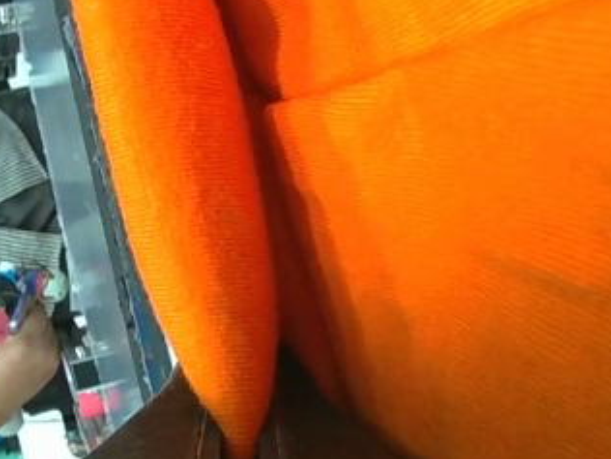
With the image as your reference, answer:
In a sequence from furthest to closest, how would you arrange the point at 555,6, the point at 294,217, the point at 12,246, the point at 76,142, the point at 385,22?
the point at 12,246, the point at 76,142, the point at 294,217, the point at 385,22, the point at 555,6

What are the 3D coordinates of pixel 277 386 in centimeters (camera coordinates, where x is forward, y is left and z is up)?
(10.7, 0.4, -2.2)

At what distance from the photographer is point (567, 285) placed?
0.263ft

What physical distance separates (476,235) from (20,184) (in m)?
1.015

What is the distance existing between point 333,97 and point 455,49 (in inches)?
1.07

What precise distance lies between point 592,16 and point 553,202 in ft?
0.061

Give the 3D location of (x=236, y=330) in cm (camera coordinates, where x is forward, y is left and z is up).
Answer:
(9.8, 0.9, -1.3)

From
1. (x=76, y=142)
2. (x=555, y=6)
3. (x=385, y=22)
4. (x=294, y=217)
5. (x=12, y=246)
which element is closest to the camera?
(x=555, y=6)

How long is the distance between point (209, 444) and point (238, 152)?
0.042m

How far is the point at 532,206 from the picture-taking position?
0.270 ft

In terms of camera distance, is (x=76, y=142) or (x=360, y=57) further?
(x=76, y=142)

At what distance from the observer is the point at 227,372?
96mm

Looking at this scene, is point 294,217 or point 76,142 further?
point 76,142

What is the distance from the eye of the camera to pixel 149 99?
104 mm

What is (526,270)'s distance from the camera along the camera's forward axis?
0.085 m

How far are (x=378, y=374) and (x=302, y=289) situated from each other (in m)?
0.021

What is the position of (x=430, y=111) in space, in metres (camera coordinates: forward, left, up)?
(0.094, -0.015, 0.014)

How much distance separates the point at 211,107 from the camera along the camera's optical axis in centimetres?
10.7

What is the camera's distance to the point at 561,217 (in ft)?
0.260

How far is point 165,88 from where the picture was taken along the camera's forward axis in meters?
0.105

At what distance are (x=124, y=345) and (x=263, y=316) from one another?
0.363m

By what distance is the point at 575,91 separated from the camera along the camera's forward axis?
7.4 cm

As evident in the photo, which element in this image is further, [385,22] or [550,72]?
[385,22]
